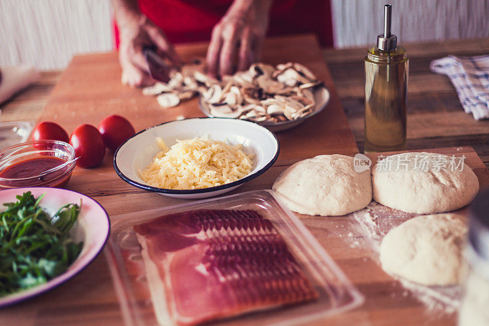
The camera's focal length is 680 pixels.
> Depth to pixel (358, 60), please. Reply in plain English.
I'd say 129.0 cm.
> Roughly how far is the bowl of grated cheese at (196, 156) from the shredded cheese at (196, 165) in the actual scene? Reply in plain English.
About 1.6 cm apart.
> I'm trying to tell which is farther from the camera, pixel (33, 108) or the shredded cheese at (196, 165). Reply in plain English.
Pixel (33, 108) is the farther one.
